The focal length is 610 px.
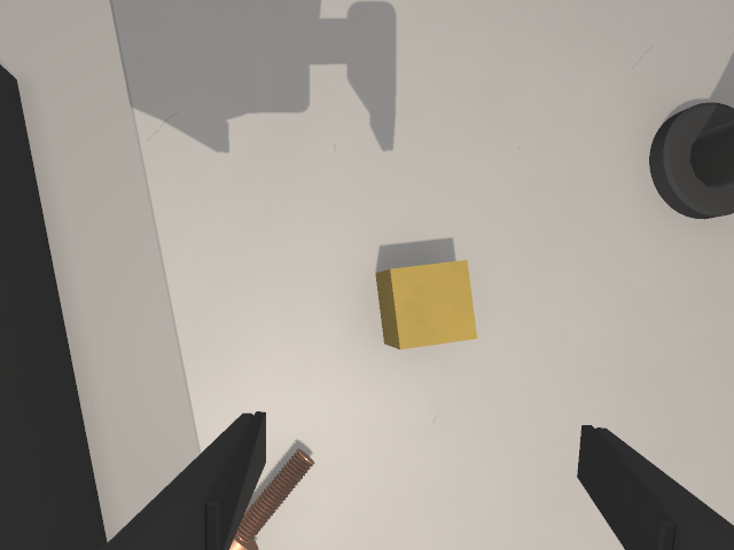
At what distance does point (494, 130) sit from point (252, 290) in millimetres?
218

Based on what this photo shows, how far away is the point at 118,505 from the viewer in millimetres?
1248

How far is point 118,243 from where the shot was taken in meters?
1.269

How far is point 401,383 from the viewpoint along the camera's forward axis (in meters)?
0.441

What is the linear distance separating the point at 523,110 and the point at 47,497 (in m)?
0.967

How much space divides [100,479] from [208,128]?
3.494 ft

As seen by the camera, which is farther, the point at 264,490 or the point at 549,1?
the point at 549,1

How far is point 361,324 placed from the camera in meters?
0.438

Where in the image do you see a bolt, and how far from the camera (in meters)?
(271,501), 0.400 meters

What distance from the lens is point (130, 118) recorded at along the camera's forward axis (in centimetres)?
128.4

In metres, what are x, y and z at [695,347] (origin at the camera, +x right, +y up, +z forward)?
(0.262, -0.058, 0.482)

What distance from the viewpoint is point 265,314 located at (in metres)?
0.426

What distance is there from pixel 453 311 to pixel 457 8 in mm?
236

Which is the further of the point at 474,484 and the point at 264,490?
the point at 474,484

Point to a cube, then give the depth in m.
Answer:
(426, 305), 0.393 m

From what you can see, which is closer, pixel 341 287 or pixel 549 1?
pixel 341 287

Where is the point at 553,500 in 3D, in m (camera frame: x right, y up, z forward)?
(0.141, -0.170, 0.457)

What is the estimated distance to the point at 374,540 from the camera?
43.3 centimetres

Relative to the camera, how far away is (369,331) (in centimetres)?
43.9
